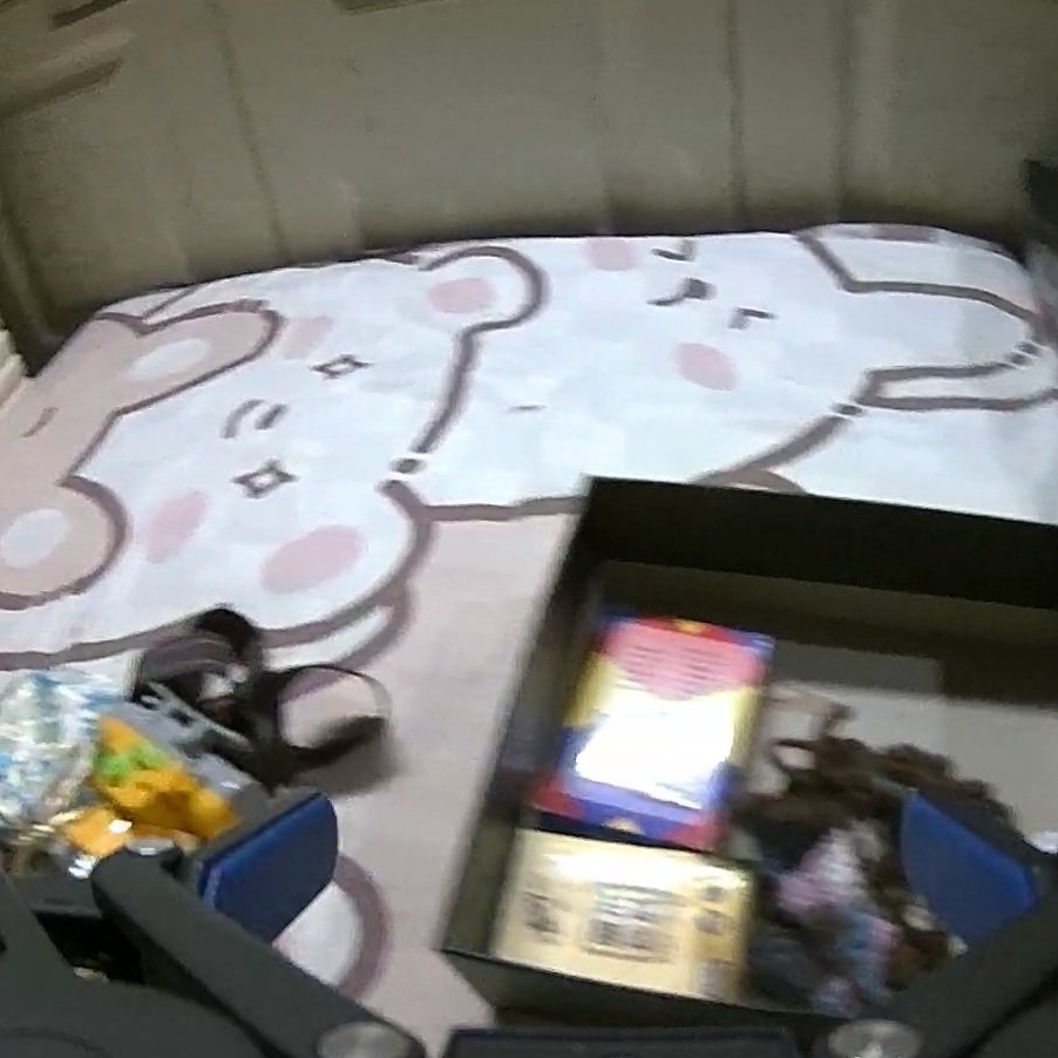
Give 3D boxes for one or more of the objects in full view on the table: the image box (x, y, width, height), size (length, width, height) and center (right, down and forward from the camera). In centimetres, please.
- black strap: [131, 606, 260, 183]; [11.0, 5.4, 5.0]; [-10.1, 6.7, 31.8] cm

